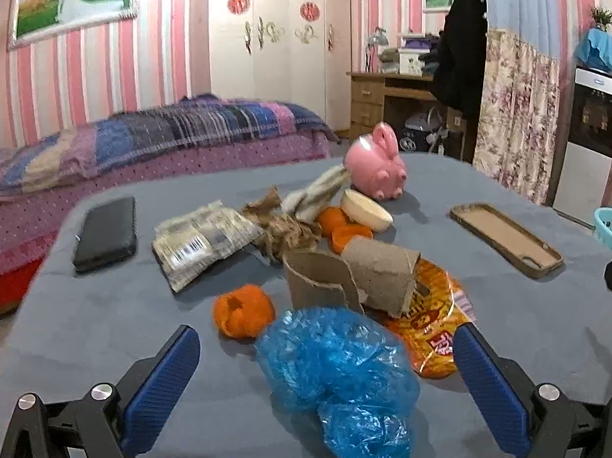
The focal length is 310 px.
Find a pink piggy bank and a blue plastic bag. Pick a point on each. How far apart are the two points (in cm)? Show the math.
Pink piggy bank: at (375, 165), depth ≈ 38.4 cm
Blue plastic bag: at (334, 364), depth ≈ 13.3 cm
Gap in the image plane ≈ 16.4 cm
Depth gap = 38.4 - 13.3 = 25.1 cm
Total distance = √(gap in the image plane² + depth gap²) = √(16.4² + 25.1²) = 30.0 cm
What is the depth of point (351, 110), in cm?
255.7
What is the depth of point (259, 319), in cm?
19.9
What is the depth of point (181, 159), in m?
1.030
